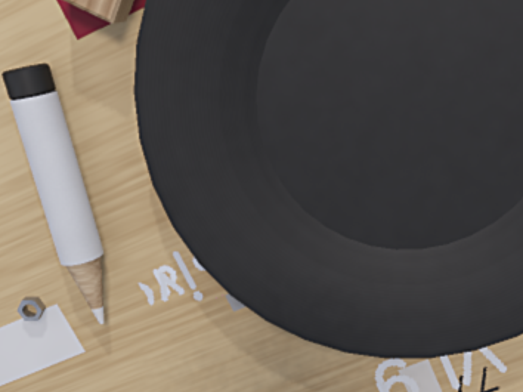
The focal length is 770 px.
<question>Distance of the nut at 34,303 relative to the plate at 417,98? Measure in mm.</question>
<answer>182 mm</answer>
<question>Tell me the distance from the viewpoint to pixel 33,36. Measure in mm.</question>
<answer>313 mm</answer>
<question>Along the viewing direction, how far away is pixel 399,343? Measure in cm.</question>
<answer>31.5 cm</answer>
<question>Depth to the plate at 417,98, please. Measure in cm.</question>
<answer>29.9 cm</answer>
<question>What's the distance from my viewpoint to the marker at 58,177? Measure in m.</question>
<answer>0.309 m</answer>
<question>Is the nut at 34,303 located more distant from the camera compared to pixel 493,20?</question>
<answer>Yep</answer>
